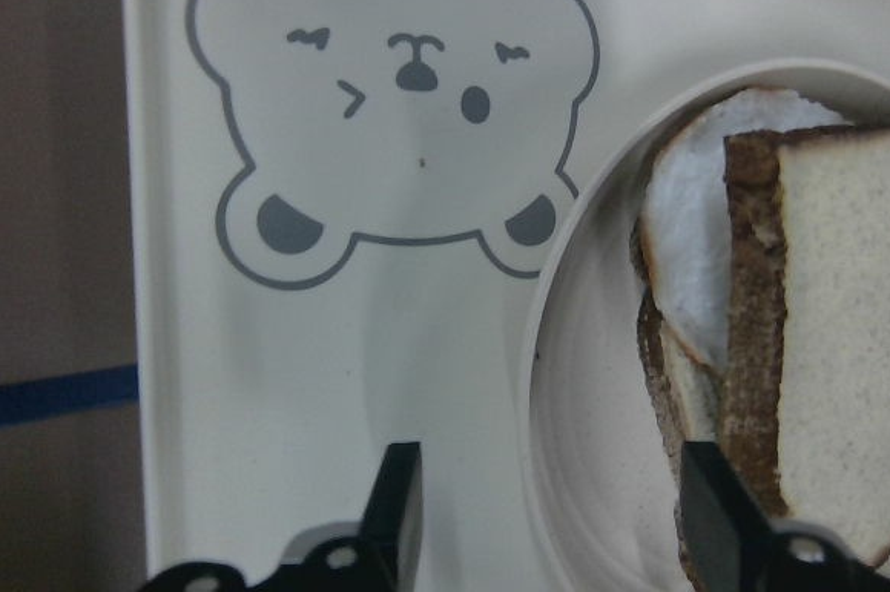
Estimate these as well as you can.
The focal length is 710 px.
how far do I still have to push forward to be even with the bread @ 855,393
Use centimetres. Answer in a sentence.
In the gripper's forward direction, the gap from the tips to the bread @ 855,393 measures 3.7 cm.
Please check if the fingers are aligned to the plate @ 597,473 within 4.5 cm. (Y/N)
Y
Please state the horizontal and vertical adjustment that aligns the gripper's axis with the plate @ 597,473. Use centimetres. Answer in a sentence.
In the gripper's frame, pointing the fingers straight at the plate @ 597,473 calls for a shift of 1.8 cm right and 2.1 cm down.
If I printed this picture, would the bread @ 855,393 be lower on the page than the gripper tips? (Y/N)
N.
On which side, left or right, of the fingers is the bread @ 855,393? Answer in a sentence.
Relative to my fingers, the bread @ 855,393 is on my right.
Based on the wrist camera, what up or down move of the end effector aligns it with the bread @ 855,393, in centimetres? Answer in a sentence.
Looking through the wrist camera, the vertical separation between the gripper's forward line and the bread @ 855,393 is 0.8 cm up.
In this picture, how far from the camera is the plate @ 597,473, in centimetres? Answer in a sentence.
Along the camera's viewing axis, the plate @ 597,473 is 21.0 cm out.
